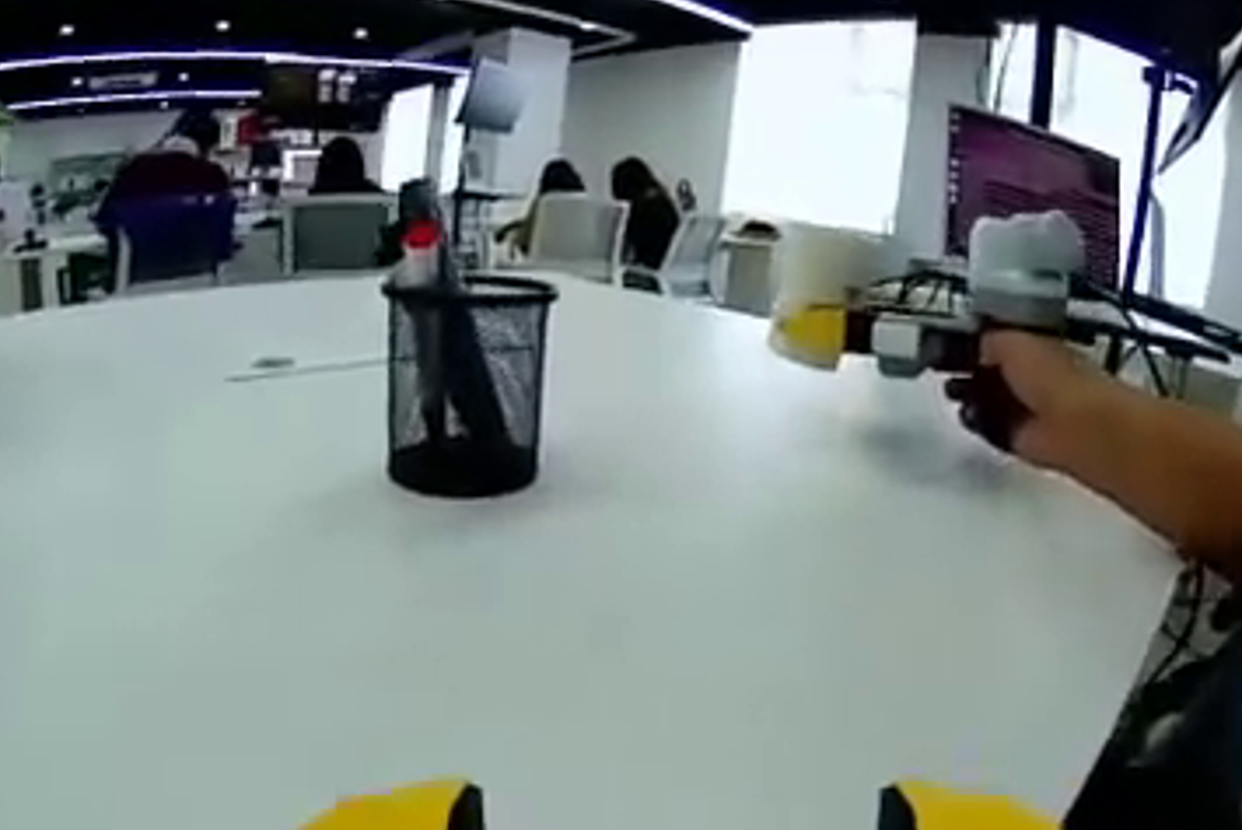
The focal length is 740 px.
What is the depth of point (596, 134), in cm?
640.2
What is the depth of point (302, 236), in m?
2.486
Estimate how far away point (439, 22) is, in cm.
574.6
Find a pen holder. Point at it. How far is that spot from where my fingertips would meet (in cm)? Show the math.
Where the fingertips would meet: at (647, 758), depth: about 12.4 cm
Pen holder: at (463, 337), depth: about 32.9 cm
Forward = object depth - fingertip depth = 32.9 - 12.4 = 20.5 cm
Right of the fingertips: about -8.9 cm
Down from the fingertips: about -11.2 cm
Straight-line distance = sqrt(forward^2 + right^2 + down^2) = sqrt(20.5^2 + (-8.9)^2 + (-11.2)^2) = 25.0 cm
